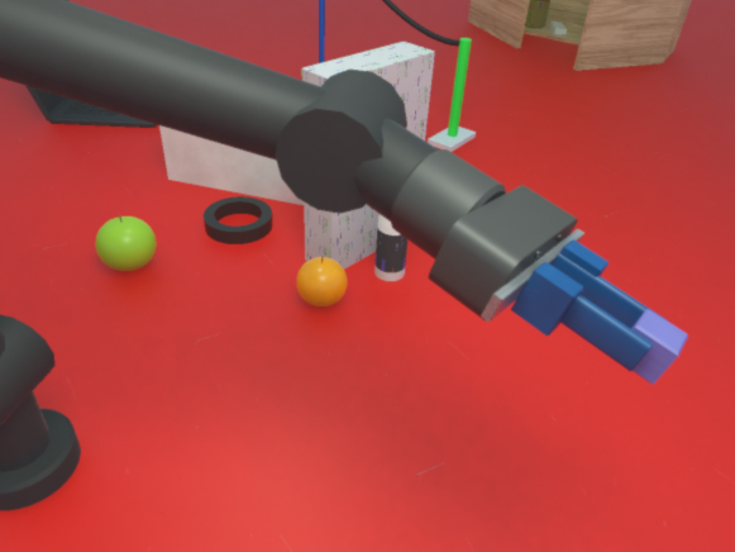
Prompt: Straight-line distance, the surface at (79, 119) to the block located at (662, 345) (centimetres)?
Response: 126.2 centimeters.

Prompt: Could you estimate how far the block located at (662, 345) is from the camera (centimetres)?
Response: 32.7 centimeters.

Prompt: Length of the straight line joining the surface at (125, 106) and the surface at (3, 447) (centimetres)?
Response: 35.8 centimeters.

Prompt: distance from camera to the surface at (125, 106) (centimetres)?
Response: 38.3 centimeters.

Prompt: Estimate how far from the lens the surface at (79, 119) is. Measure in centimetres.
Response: 125.8 centimeters.

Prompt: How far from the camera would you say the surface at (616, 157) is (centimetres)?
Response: 126.9 centimeters.

